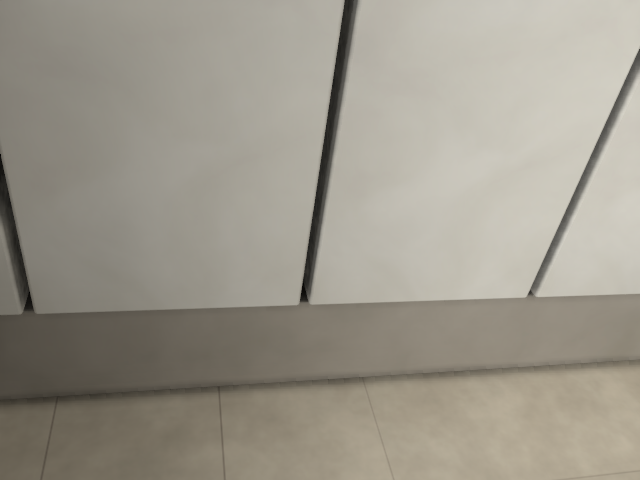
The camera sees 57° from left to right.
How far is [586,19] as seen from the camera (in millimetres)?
1230

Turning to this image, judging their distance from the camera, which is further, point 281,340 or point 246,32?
point 281,340

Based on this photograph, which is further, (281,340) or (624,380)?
(624,380)

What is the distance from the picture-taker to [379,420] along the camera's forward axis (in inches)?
68.69

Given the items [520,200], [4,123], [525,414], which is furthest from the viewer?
[525,414]

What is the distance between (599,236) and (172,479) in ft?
4.324

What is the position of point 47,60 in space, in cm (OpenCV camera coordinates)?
(-50.0, -32.9, 108.0)

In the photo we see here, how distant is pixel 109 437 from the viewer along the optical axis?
1584 mm

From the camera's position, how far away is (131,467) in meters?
1.524

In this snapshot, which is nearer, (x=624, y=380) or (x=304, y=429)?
(x=304, y=429)

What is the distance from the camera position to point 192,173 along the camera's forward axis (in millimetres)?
1276

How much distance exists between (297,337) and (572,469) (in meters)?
0.879

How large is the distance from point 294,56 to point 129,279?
2.182ft

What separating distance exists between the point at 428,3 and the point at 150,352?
1131mm

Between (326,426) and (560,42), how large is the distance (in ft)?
3.838

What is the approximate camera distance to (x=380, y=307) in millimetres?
1684

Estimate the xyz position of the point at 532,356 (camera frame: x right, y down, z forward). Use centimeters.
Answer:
(70.9, 38.9, 196.3)

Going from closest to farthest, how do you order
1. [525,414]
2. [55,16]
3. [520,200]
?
[55,16]
[520,200]
[525,414]

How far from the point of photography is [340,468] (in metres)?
1.601

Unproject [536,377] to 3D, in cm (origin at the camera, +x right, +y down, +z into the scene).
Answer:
(72.4, 46.0, 196.9)

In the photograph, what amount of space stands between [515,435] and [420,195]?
2.772 feet

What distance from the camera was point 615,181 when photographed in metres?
1.519

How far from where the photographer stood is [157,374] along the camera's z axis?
5.510ft
